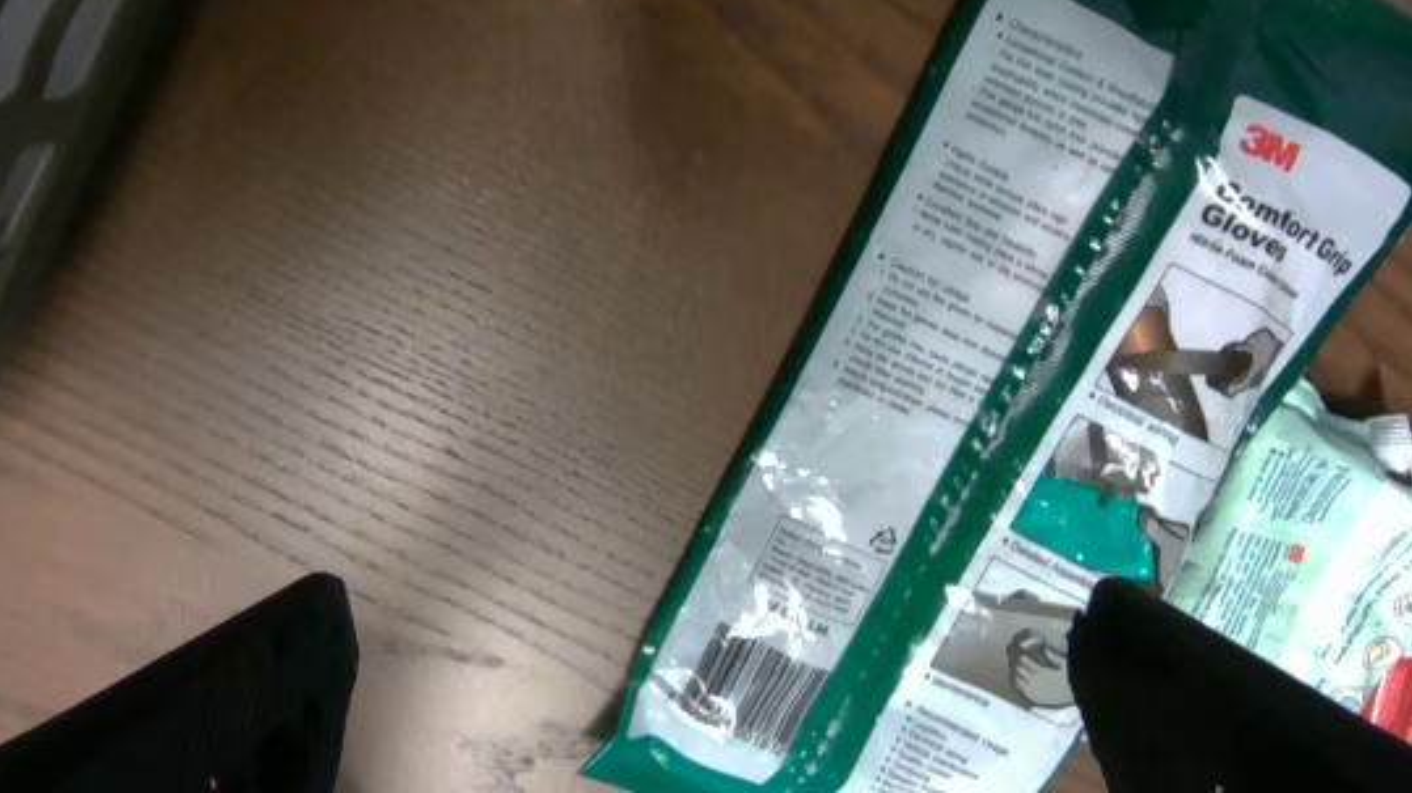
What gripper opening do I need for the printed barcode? 36 mm or so.
